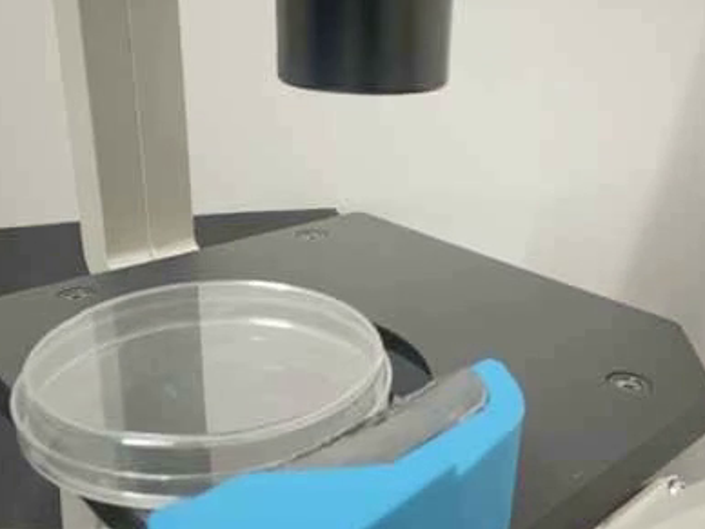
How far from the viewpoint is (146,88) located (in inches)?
12.60

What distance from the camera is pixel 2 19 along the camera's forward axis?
0.686 meters

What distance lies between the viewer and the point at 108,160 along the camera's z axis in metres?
0.318

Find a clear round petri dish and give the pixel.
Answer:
(197, 380)

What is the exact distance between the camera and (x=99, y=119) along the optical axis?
31.2 cm
